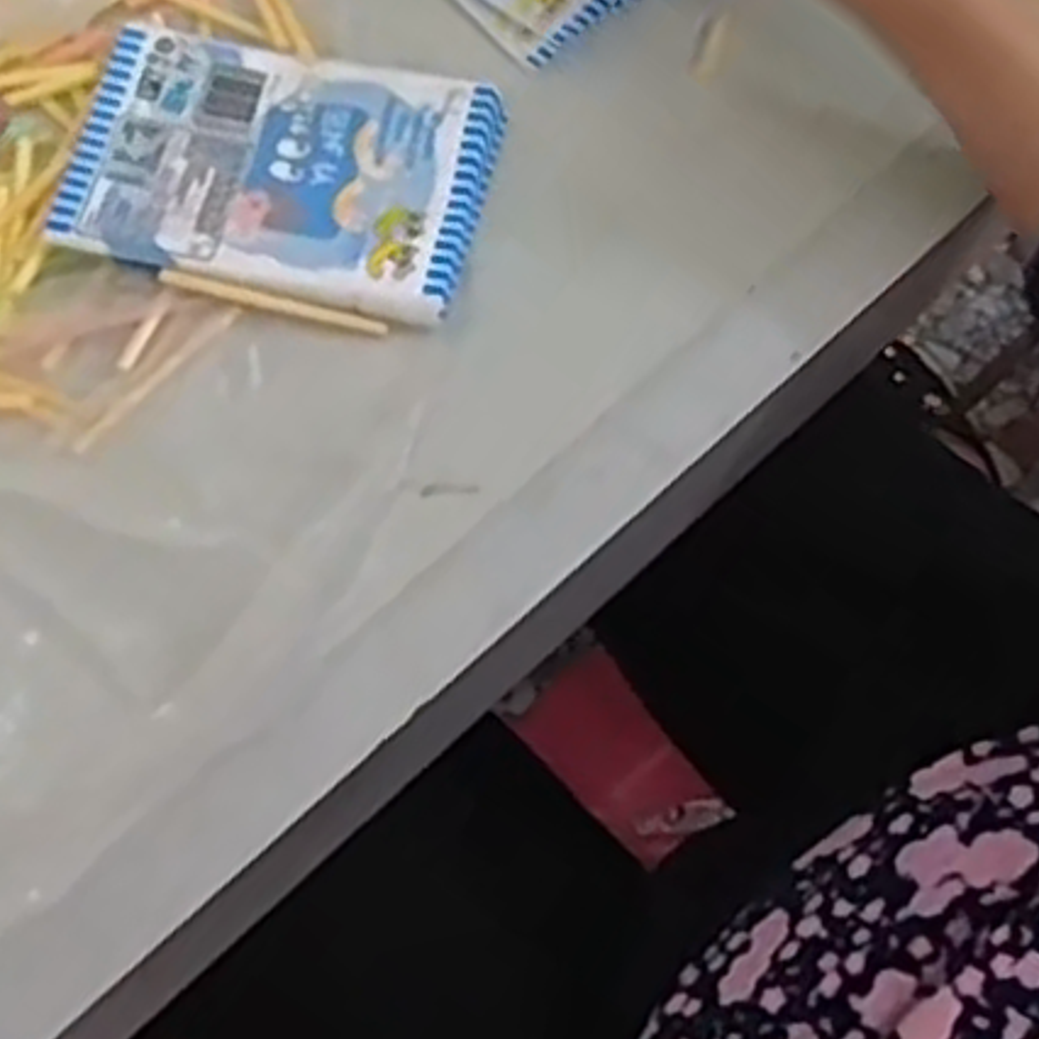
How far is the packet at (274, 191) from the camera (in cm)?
39.5
